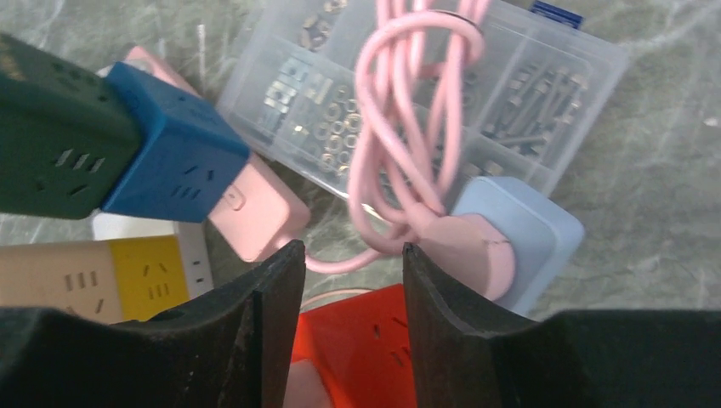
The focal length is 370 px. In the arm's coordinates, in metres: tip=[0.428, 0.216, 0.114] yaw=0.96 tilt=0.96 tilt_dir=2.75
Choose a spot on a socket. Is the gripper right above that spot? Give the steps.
Socket: at (70, 138)
Going straight down, the gripper lands at: (405, 238)
Gap right in the picture ≈ -0.098 m
Gap up in the picture ≈ 0.042 m
Picture right, in the arm's axes = (cos(yaw), sin(yaw)) = (cos(0.96), sin(0.96)) = (0.574, 0.819)
Picture up, in the arm's axes = (-sin(yaw), cos(yaw)) = (-0.819, 0.574)
Move = gap right × picture right + gap up × picture up = -0.098 × (0.574, 0.819) + 0.042 × (-0.819, 0.574) = (-0.091, -0.056) m
New position = tip + move = (0.428, 0.216) + (-0.091, -0.056) = (0.337, 0.160) m
Distance to move = √((-0.091)² + (-0.056)²) = 0.107 m
Lined up (within 0.02 m)? 0.107 ≥ 0.02, so no
